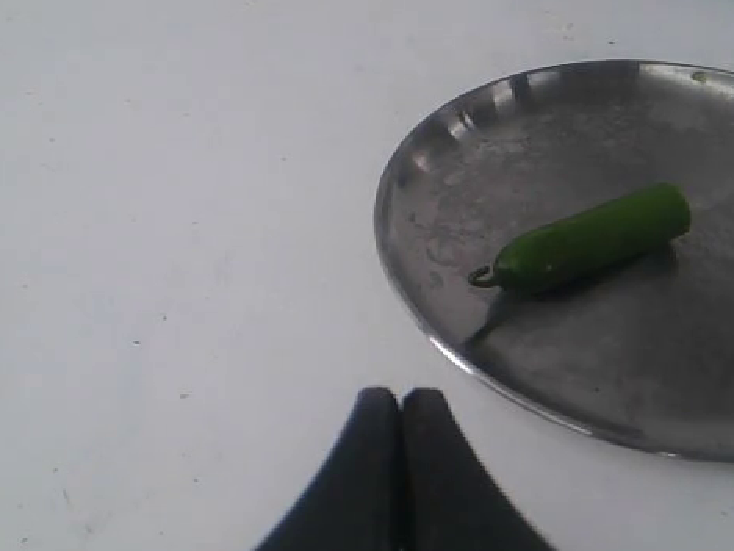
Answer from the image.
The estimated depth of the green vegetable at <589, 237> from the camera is 30.4 cm.
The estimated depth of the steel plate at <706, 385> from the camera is 27.3 cm.
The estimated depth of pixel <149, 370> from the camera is 29.5 cm.
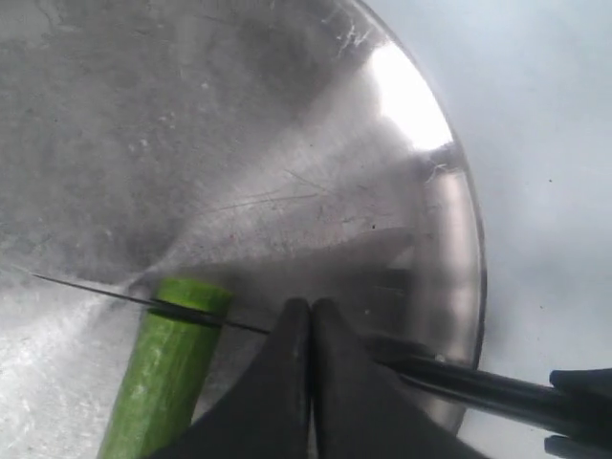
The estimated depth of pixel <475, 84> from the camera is 22.2 cm.
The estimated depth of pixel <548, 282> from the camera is 21.7 cm.
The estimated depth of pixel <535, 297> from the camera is 21.4 cm.
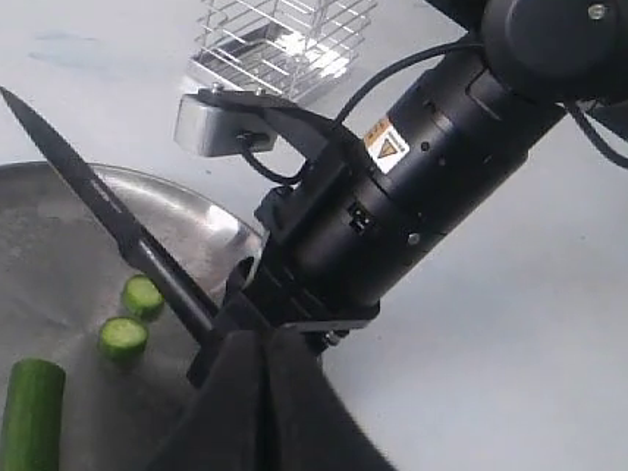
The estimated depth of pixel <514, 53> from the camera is 27.5 cm.
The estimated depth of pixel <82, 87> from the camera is 55.4 cm.
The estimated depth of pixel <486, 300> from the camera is 51.5 cm.
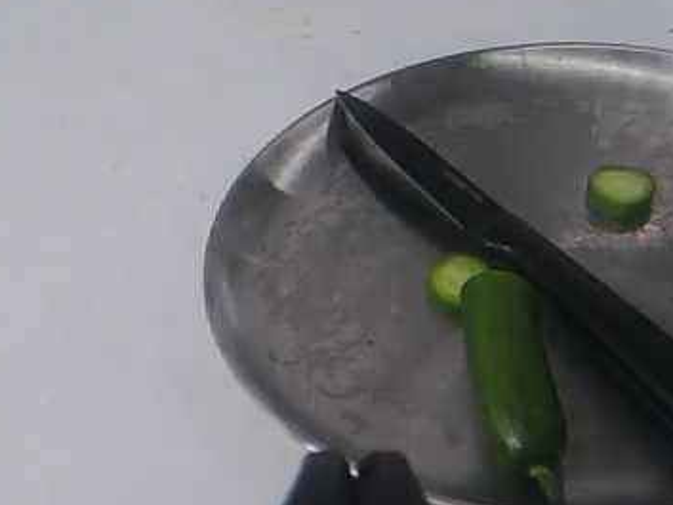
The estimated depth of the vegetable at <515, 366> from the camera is 27.9 cm.
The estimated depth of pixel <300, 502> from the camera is 10.0 cm.
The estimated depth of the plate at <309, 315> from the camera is 32.8 cm.
